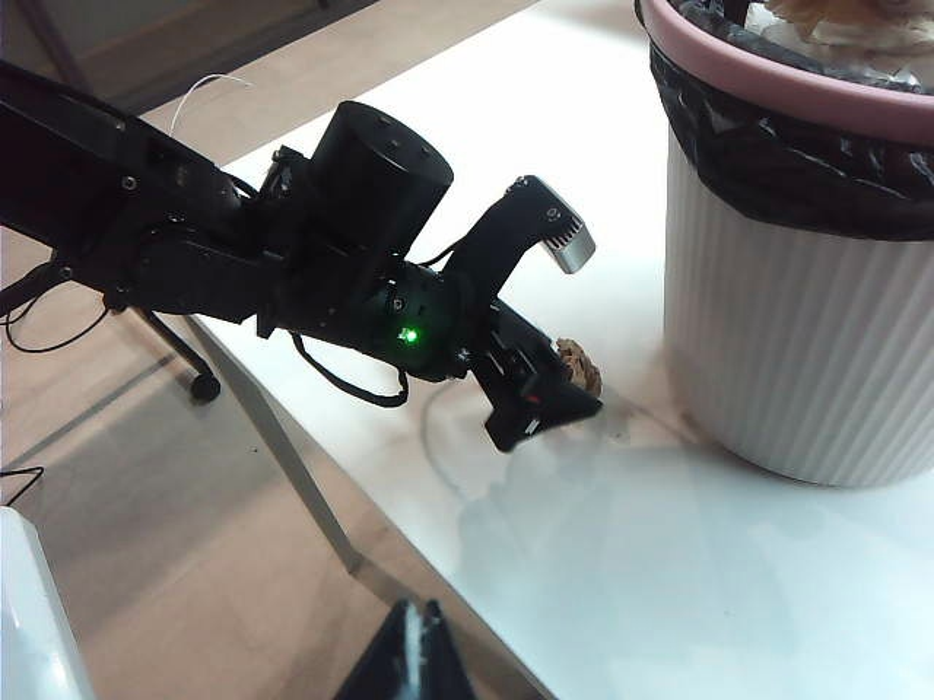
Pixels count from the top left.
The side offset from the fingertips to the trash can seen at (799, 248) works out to 5.4 inches right.
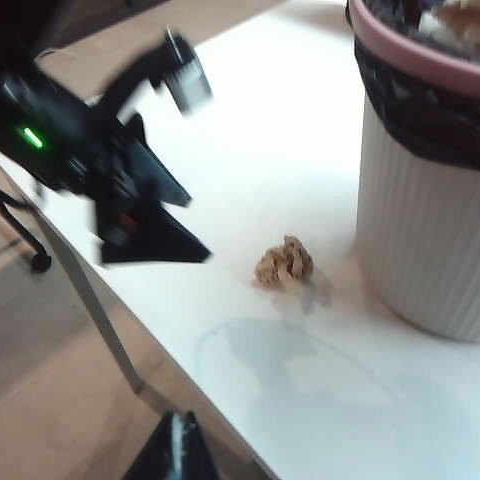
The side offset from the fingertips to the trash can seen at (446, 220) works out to 6.1 inches right.
